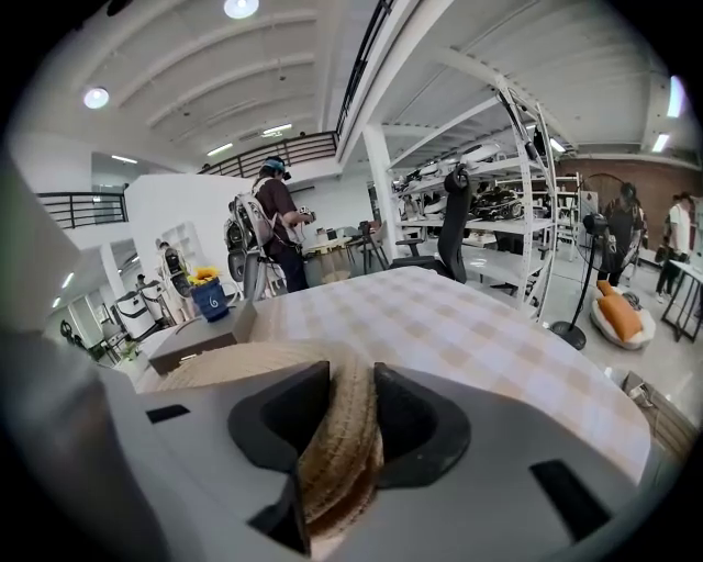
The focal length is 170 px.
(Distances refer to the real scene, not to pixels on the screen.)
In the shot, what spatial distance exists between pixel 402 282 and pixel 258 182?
1.37m

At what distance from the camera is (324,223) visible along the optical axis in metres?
5.36

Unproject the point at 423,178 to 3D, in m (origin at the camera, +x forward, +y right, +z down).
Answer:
(1.595, 0.791, -1.166)

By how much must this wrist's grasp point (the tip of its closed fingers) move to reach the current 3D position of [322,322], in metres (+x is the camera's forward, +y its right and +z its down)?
(0.223, -0.055, 0.028)

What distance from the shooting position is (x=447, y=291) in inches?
12.84

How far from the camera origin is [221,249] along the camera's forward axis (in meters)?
2.84

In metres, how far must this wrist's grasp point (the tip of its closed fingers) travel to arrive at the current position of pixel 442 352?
0.15

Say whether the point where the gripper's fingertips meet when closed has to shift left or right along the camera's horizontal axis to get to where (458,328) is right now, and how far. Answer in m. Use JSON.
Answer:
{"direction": "right", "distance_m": 0.167}

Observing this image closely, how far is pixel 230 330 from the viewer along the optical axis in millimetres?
262

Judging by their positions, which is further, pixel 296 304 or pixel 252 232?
pixel 252 232

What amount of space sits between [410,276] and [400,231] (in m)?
2.36

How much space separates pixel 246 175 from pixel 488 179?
543.2 cm

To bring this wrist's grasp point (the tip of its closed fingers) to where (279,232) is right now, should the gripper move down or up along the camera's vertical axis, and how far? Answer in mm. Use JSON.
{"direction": "up", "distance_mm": 447}

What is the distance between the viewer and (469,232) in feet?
7.14

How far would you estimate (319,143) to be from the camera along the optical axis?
12.621ft

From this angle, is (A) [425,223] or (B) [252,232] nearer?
(B) [252,232]

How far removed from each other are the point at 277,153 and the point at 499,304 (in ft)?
18.32

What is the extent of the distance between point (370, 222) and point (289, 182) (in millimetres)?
3002

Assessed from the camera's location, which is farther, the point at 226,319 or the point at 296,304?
the point at 296,304

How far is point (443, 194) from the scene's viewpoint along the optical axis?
2.11 m

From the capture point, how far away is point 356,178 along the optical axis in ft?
17.00

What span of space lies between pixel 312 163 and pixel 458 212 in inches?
182.23

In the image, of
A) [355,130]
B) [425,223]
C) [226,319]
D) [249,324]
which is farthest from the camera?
[355,130]

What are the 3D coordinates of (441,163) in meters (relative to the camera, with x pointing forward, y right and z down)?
(1.280, 0.849, -1.150)

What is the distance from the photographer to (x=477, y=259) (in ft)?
4.67

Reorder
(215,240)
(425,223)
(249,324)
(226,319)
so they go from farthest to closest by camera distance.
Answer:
(215,240)
(425,223)
(249,324)
(226,319)

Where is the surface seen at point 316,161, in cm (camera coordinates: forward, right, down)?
(400.2, -100.4, -338.7)
